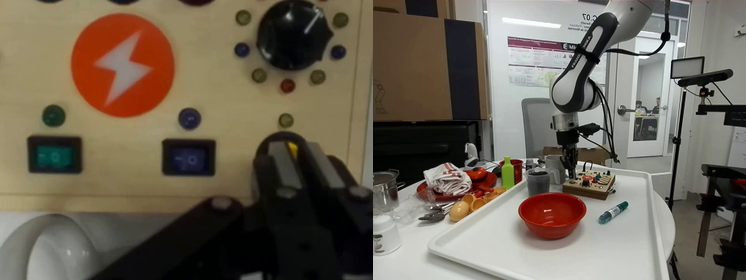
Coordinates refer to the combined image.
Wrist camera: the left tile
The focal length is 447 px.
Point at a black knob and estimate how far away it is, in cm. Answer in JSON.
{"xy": [293, 35], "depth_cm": 15.6}
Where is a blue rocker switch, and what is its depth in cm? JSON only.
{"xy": [188, 158], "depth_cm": 18.0}
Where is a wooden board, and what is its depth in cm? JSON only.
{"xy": [28, 59], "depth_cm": 17.2}
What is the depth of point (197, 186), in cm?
18.3
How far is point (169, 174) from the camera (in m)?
0.181
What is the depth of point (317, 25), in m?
0.156
